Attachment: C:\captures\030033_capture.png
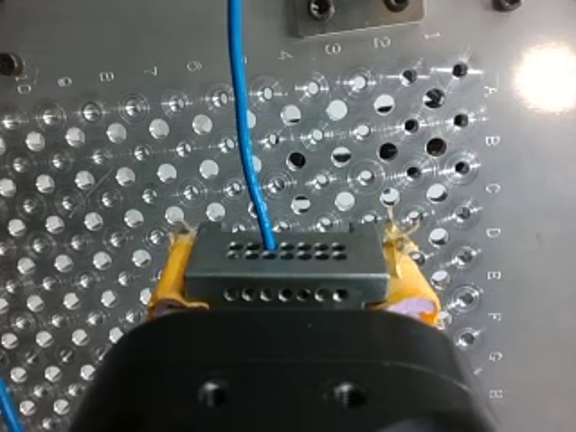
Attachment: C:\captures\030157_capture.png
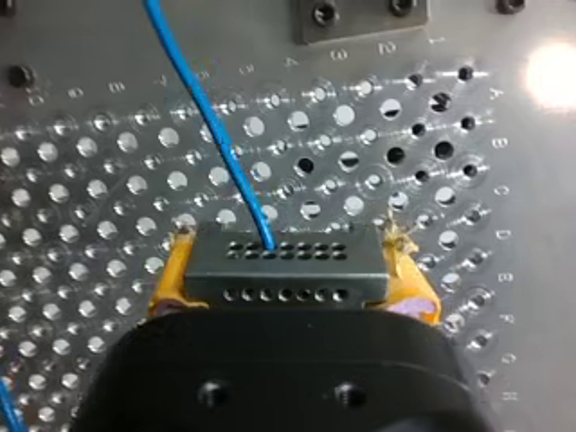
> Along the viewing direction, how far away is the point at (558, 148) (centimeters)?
~24.5 centimeters.
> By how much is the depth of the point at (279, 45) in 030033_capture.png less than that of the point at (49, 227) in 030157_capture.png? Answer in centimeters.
3.7 centimeters.
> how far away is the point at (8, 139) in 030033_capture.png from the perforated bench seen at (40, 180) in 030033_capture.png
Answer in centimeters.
~2.4 centimeters.
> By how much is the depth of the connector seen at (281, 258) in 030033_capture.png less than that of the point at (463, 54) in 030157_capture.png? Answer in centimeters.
11.6 centimeters.
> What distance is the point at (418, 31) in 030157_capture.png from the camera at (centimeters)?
~22.8 centimeters.
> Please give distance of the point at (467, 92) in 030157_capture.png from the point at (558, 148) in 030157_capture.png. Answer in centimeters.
~5.1 centimeters.
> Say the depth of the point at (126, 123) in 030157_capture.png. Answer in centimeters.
~25.4 centimeters.
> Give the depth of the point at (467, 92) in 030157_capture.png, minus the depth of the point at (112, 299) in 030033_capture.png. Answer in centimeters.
-3.9 centimeters.
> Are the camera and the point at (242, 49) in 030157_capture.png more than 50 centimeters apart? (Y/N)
N.
